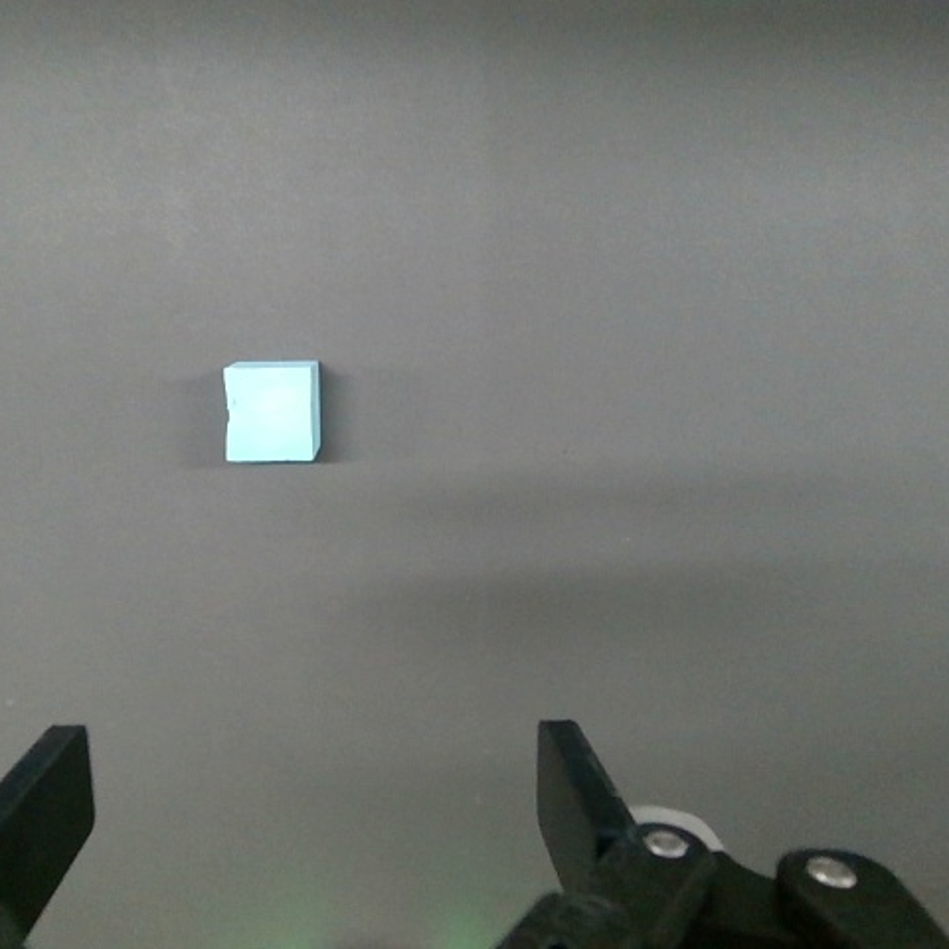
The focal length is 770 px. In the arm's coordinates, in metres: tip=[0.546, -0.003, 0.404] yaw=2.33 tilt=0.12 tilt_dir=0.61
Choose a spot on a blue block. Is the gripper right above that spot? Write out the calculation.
Blue block: at (273, 396)
Where the gripper would land: (361, 455)
Gap right in the image ≈ -0.054 m
Gap up in the image ≈ 0.050 m
Image right, in the arm's axes = (cos(yaw), sin(yaw)) = (cos(2.33), sin(2.33)) = (-0.688, 0.725)
Image up, in the arm's axes = (-sin(yaw), cos(yaw)) = (-0.725, -0.688)
Move = gap right · image right + gap up · image up = -0.054 · (-0.688, 0.725) + 0.050 · (-0.725, -0.688) = (0.001, -0.074) m
Target = tip + move = (0.546, -0.003) + (0.001, -0.074) = (0.547, -0.077) m
Length of the move = √(0.001² + (-0.074)²) = 0.074 m
Lined up (within 0.02 m)? 0.074 ≥ 0.02, so no
